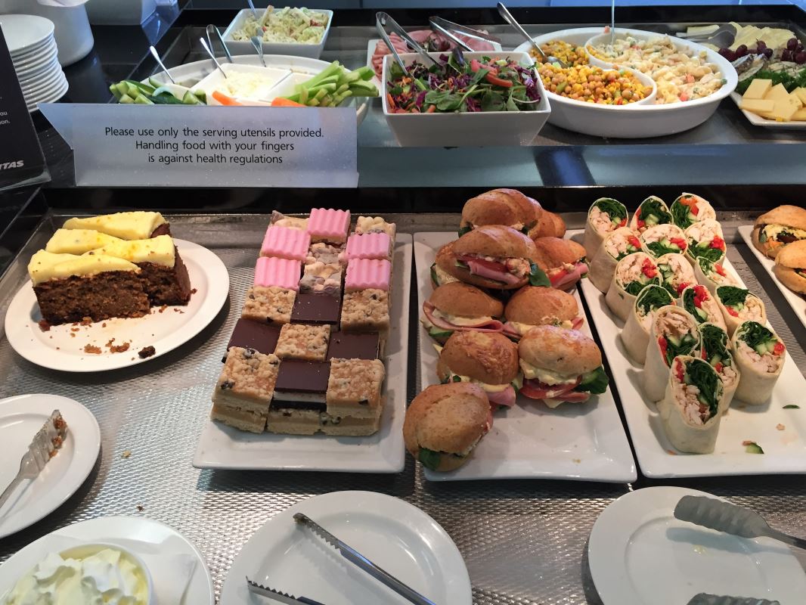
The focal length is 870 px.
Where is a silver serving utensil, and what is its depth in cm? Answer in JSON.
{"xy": [403, 35], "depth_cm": 139.4}
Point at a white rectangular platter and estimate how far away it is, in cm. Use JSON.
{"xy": [530, 419], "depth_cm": 105.5}
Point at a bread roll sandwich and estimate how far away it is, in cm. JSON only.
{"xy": [493, 259], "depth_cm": 113.0}
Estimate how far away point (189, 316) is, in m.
1.149
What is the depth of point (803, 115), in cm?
130.8
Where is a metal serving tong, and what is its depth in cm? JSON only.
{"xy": [460, 29], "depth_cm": 143.9}
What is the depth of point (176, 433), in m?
1.046
